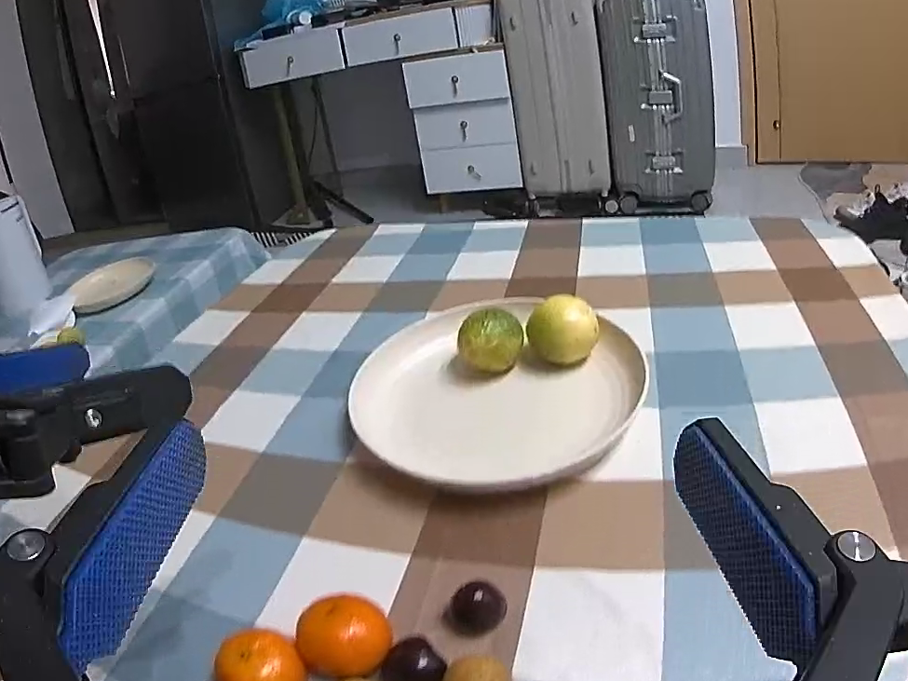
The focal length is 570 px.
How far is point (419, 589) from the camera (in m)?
0.256
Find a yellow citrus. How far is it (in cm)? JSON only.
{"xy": [563, 331], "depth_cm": 38.3}
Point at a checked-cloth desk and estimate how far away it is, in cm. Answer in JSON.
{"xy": [722, 275], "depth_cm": 48.5}
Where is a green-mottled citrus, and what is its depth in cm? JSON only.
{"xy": [491, 340], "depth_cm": 38.8}
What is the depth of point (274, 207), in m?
2.290
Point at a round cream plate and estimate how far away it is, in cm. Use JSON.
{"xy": [498, 415], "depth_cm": 36.8}
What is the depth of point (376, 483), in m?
0.332
